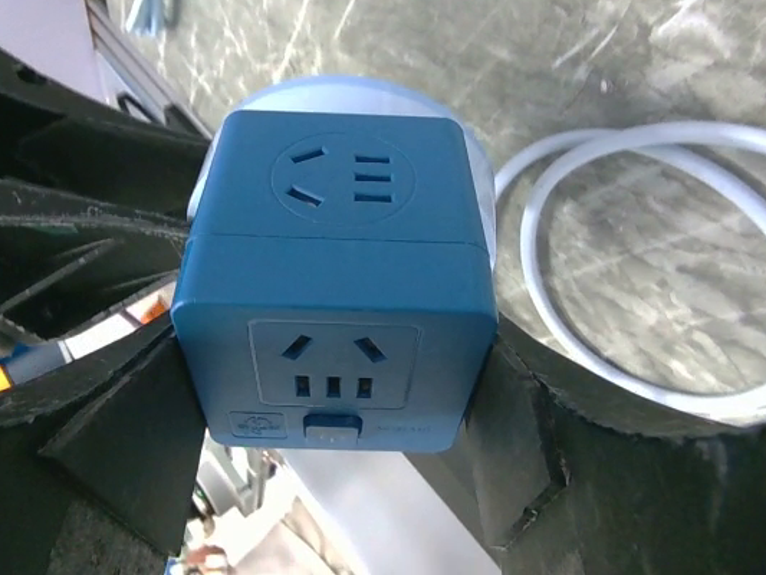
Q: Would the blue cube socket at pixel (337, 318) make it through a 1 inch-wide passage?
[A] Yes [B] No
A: [B]
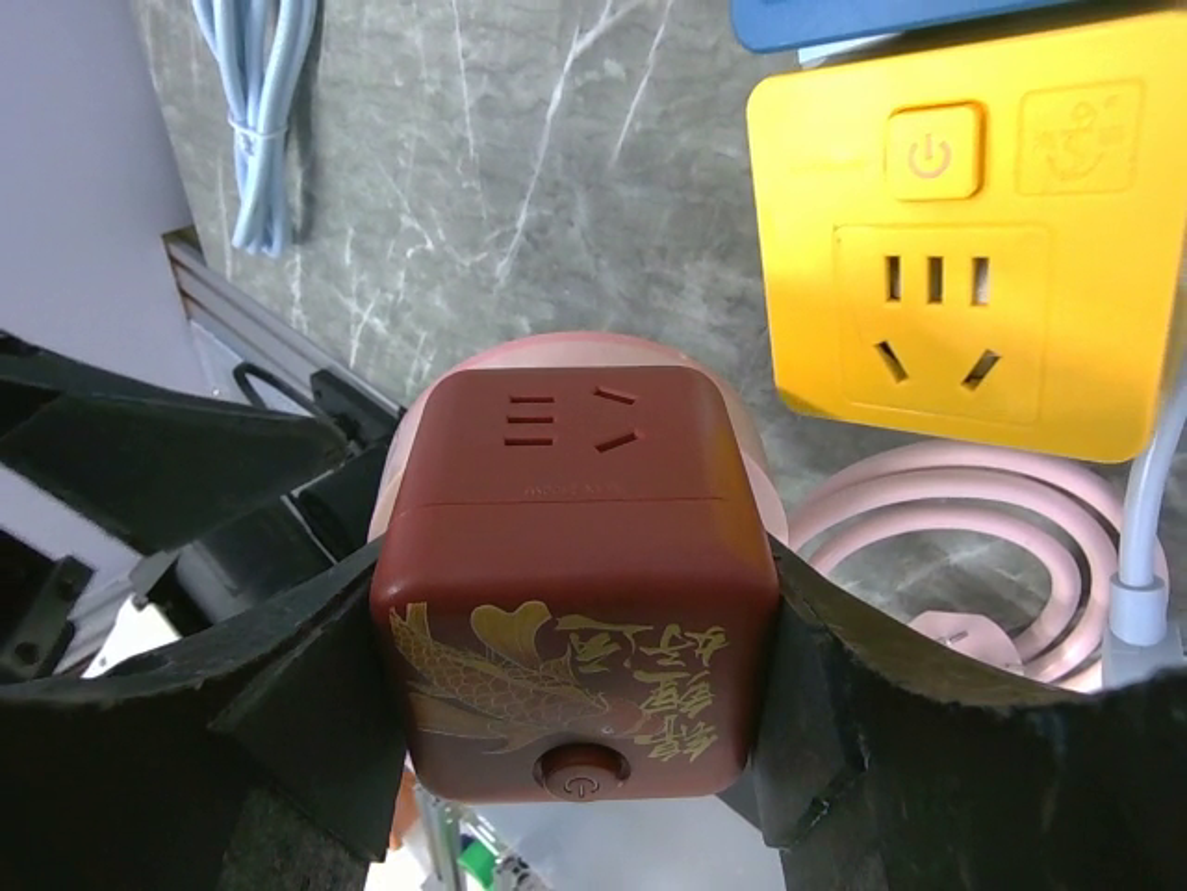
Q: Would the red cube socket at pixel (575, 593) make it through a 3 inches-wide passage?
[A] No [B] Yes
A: [B]
